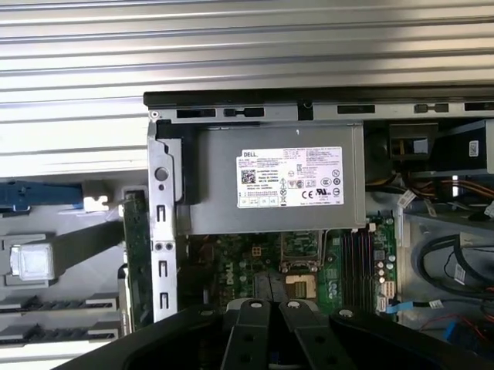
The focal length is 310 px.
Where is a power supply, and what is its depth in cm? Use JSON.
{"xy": [274, 181], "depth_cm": 22.3}
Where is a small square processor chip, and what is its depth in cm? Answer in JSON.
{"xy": [35, 263], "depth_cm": 23.3}
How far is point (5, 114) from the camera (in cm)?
37.5
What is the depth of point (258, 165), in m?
0.223
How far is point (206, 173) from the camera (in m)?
0.222
